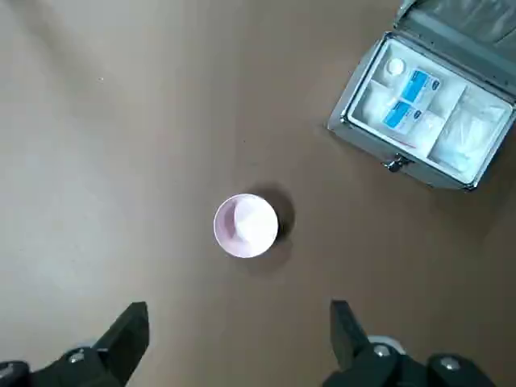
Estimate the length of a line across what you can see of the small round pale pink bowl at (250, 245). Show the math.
Actual size ≈ 12.1 cm
Edge pixels: (214, 225), (277, 225)
Size in pixels = 277 - 214 = 63 px
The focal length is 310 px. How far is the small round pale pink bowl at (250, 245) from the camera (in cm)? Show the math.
Distance from the camera = focal length * actual size / size in pixels = 310 * 12.1 / 63 = 59.5 cm
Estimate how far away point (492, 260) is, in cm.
62.1
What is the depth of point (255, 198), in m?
0.612
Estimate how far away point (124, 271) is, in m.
0.628
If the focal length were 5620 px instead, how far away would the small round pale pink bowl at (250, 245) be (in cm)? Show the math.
Distance from the camera = focal length * actual size / size in pixels = 5620 * 12.1 / 63 = 1079.4 cm
